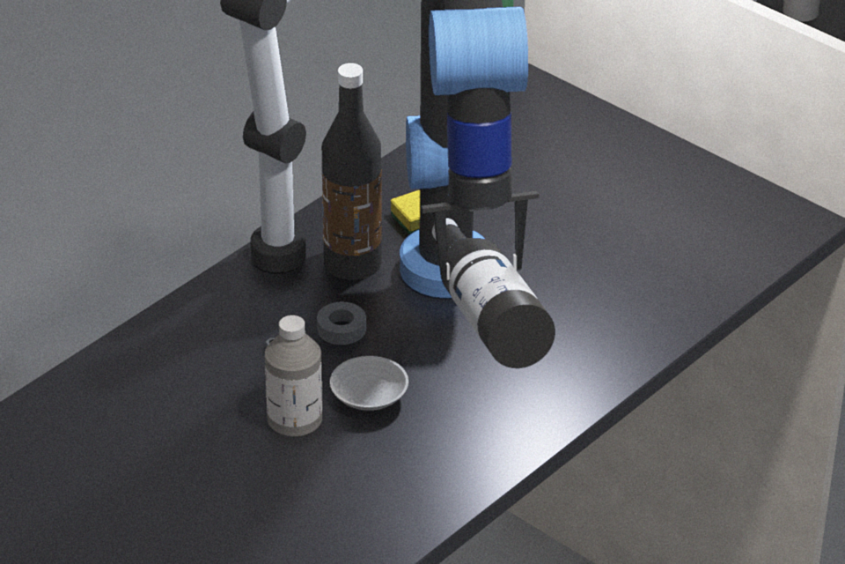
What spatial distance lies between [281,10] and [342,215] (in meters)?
0.308

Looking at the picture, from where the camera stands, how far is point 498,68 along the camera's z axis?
9.190 feet

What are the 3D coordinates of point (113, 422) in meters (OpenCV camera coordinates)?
(-0.375, 0.171, 3.187)

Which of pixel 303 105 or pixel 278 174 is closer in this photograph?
pixel 278 174

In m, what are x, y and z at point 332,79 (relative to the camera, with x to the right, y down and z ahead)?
(-0.185, -0.413, 5.366)

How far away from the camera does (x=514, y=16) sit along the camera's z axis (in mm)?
2811

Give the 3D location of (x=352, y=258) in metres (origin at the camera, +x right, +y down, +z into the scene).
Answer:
(-0.090, -0.030, 3.388)

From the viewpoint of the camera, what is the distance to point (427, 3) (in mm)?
3144

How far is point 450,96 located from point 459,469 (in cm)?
50.9

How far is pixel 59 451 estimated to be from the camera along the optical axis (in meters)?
3.145

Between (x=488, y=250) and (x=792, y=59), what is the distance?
2.326ft

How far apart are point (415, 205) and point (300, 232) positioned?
166 millimetres

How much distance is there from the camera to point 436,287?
11.047 ft

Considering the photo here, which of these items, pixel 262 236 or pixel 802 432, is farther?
pixel 802 432

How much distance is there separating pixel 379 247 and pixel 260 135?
230 mm

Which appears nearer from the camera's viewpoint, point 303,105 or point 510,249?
point 510,249

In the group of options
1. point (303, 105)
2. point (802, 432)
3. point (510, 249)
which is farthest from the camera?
point (303, 105)

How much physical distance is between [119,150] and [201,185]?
0.205 m

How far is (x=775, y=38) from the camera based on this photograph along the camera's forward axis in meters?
3.455

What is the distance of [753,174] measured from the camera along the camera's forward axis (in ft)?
11.801

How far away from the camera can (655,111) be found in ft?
12.060

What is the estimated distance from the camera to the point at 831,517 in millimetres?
4361

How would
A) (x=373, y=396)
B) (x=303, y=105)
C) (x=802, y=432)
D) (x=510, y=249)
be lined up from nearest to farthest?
1. (x=373, y=396)
2. (x=510, y=249)
3. (x=802, y=432)
4. (x=303, y=105)
